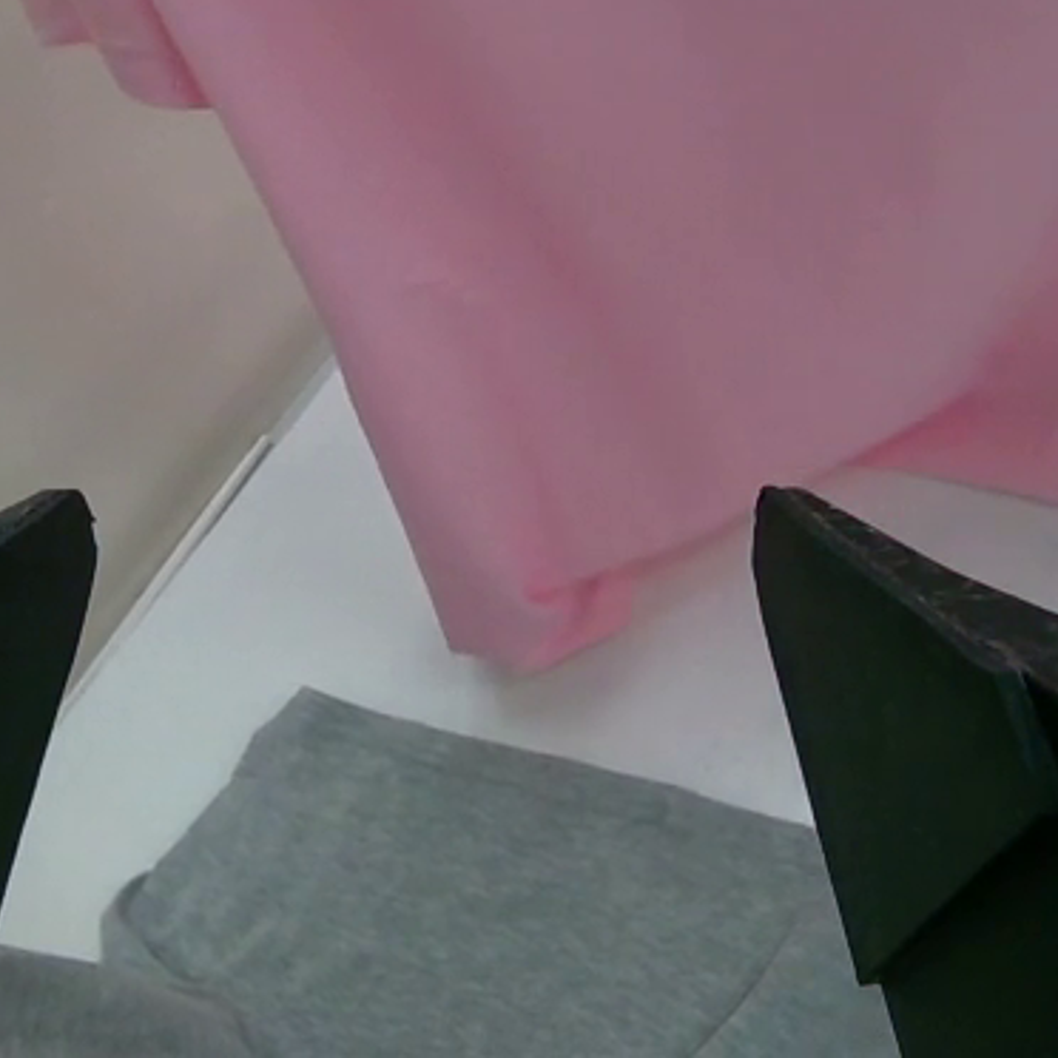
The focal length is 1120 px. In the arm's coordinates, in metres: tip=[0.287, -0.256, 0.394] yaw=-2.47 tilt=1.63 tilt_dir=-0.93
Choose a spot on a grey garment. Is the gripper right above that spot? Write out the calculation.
Grey garment: pixel (396, 888)
Spot straight below the gripper: below the image
Offset right in the image ~ -0.191 m
Offset up in the image ~ 0.093 m
Image right, in the arm's axes = (cos(yaw), sin(yaw)) = (cos(-2.47), sin(-2.47)) = (-0.783, -0.622)
Image up, in the arm's axes = (-sin(yaw), cos(yaw)) = (0.622, -0.783)
Move = offset right * image right + offset up * image up = -0.191 * (-0.783, -0.622) + 0.093 * (0.622, -0.783) = (0.207, 0.046) m
Goal = tip + move = (0.287, -0.256) + (0.207, 0.046) = (0.494, -0.210) m
Distance to move = sqrt(0.207**2 + 0.046**2) = 0.212 m
Lined up (within 0.02 m)? 0.212 >= 0.02, so no
